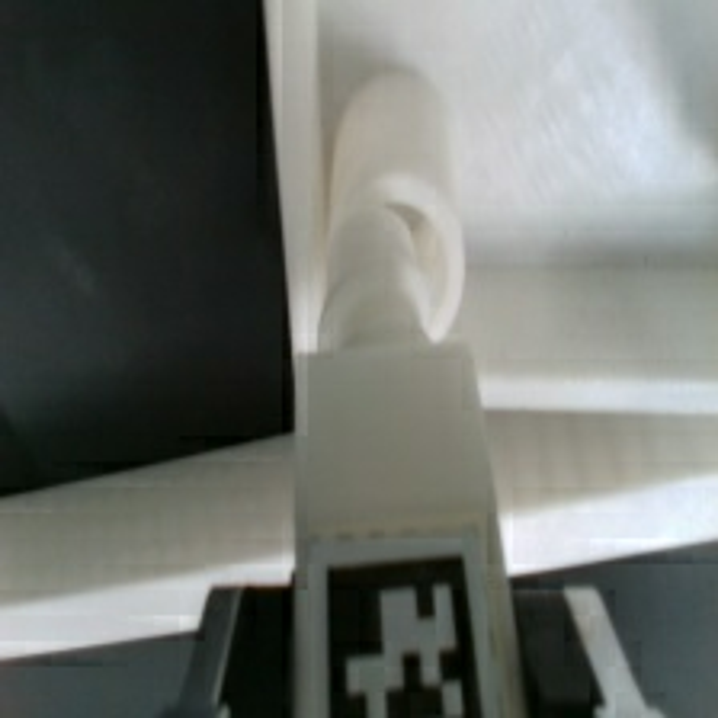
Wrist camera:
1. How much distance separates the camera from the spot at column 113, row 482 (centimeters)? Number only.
20.0
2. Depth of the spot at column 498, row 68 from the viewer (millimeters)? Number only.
128
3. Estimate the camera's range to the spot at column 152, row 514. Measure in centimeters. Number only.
18.9
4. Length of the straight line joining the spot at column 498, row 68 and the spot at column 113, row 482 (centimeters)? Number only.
16.6
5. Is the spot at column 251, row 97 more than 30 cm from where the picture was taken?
No
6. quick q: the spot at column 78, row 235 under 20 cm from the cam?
Yes
